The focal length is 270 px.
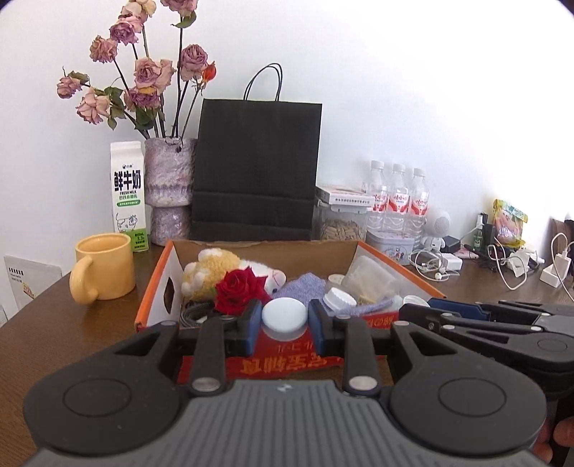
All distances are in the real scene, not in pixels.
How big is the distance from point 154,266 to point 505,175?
3.425ft

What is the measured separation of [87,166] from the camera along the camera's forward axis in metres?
0.596

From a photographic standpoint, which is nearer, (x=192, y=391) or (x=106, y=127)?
(x=192, y=391)

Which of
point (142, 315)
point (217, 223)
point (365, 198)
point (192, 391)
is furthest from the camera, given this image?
point (217, 223)

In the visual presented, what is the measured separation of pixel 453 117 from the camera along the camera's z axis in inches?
23.82

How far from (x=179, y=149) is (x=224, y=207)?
15.5 centimetres

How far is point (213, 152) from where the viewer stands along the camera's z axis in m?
0.516

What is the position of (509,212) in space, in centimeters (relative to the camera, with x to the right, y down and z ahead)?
(75.0, -9.1, 66.0)

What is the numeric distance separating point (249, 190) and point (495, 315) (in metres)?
0.479

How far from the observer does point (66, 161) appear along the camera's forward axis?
585 millimetres

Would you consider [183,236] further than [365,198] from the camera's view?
Yes

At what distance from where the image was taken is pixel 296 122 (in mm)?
501

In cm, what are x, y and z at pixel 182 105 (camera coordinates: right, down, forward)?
(-25.0, -32.4, 55.4)

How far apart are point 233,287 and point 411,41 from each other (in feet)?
2.564

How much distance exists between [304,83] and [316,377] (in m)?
0.614

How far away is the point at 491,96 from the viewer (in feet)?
1.911

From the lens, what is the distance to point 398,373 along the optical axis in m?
0.076

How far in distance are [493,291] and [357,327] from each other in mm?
564

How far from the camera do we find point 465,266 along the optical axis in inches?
23.04

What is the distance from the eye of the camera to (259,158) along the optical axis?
523 mm

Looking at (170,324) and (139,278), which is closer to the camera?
(170,324)

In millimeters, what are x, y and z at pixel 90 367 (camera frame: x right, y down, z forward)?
(-55, 36, 54)

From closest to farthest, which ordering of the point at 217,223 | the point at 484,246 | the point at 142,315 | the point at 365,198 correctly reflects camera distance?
the point at 142,315 → the point at 365,198 → the point at 217,223 → the point at 484,246
